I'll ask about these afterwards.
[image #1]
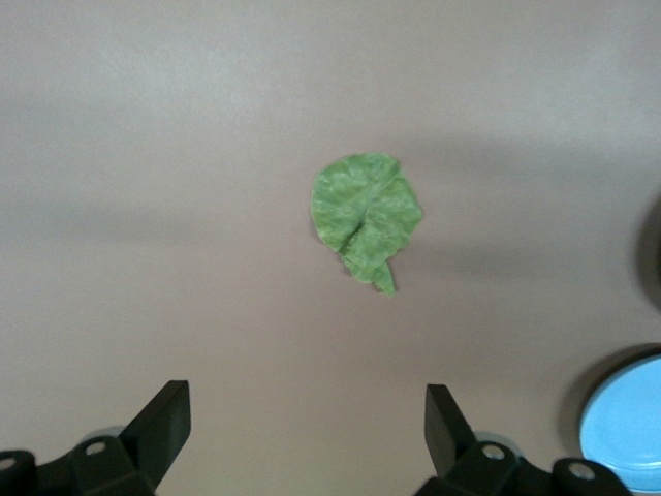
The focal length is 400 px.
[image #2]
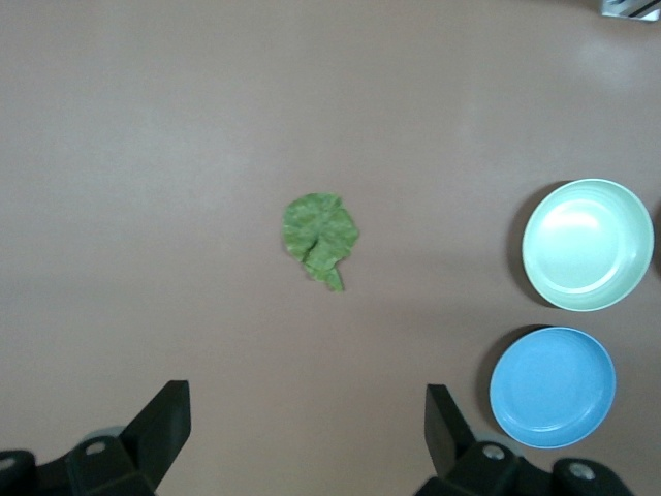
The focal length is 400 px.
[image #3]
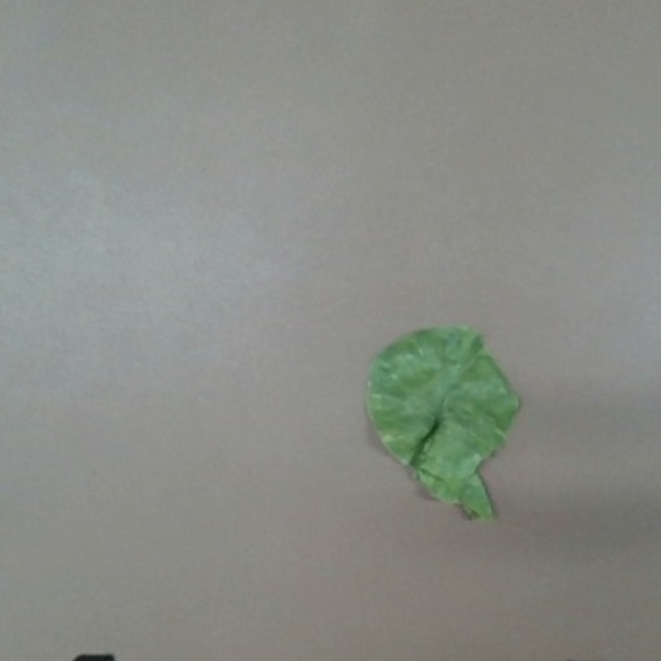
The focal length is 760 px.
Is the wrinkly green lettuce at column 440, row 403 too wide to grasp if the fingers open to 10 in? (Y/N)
N

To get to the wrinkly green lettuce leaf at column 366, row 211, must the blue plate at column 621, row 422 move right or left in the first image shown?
left

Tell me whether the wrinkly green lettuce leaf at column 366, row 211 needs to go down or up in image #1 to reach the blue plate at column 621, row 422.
down

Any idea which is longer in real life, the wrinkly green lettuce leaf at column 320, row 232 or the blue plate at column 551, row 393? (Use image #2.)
the blue plate

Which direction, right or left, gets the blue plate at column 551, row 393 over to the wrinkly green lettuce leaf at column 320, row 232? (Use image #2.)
left

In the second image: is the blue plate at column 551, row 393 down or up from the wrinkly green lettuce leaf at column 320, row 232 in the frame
down

